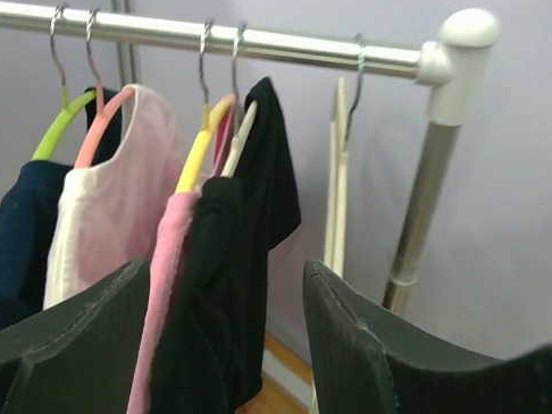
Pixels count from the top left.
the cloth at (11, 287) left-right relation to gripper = left
